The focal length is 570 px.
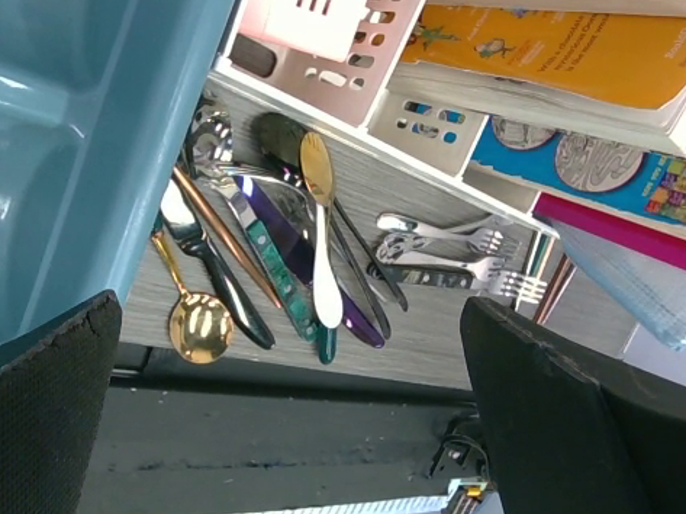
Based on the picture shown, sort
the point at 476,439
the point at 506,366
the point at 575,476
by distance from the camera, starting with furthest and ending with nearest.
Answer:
the point at 476,439 > the point at 506,366 > the point at 575,476

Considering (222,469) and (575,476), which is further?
(222,469)

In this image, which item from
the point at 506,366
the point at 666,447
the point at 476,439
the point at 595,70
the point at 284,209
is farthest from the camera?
the point at 476,439

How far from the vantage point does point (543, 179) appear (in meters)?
0.348

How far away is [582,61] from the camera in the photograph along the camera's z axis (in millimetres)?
247

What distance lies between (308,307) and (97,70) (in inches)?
8.65

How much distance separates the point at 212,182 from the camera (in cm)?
32.7

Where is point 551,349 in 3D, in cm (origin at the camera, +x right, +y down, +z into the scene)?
(3.8, 1.7, 10.7)

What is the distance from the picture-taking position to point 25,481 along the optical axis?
0.315 ft

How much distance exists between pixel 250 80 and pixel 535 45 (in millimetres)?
135

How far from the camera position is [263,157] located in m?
0.348

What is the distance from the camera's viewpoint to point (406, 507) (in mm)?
606

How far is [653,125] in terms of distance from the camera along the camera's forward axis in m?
0.220

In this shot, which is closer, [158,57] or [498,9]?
[158,57]

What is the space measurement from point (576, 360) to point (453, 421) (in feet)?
1.710

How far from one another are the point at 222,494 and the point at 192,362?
0.119 m

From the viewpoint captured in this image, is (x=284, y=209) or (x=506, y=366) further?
(x=284, y=209)

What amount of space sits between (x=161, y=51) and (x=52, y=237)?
3.94 inches

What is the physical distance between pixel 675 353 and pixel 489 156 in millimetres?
625

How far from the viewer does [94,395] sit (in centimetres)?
12.9

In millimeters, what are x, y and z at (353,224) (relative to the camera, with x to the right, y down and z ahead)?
(7, -24, 415)

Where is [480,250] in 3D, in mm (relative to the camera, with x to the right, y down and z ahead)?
(121, -6, 512)

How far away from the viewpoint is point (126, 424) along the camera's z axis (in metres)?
0.364
